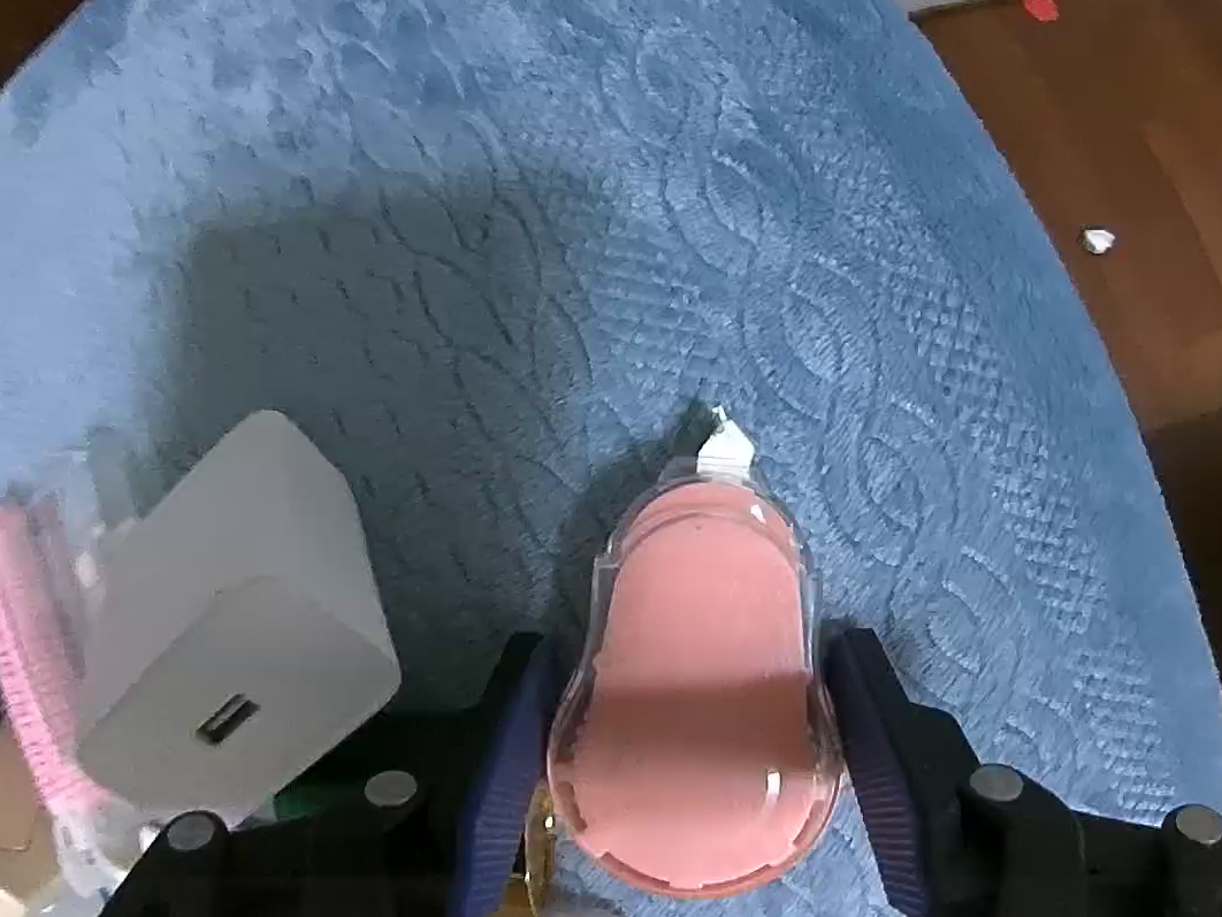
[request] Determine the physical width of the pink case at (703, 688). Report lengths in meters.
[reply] 0.035
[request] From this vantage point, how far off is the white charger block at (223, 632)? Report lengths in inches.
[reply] 2.9
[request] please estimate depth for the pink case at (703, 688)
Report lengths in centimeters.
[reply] 9.5
